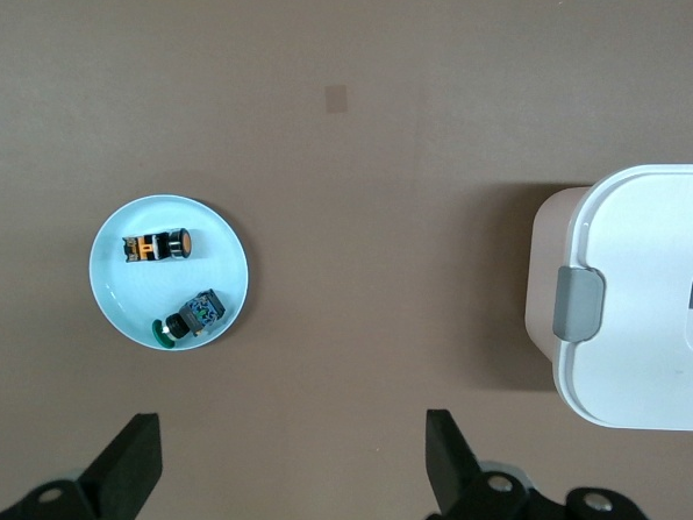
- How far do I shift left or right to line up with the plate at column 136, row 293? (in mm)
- Something like 215 mm to the left.
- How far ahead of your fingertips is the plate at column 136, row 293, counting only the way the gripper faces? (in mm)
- Roughly 371 mm ahead of the tips.
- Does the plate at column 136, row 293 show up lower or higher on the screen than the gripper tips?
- In the photo, the plate at column 136, row 293 appears higher than the gripper tips.
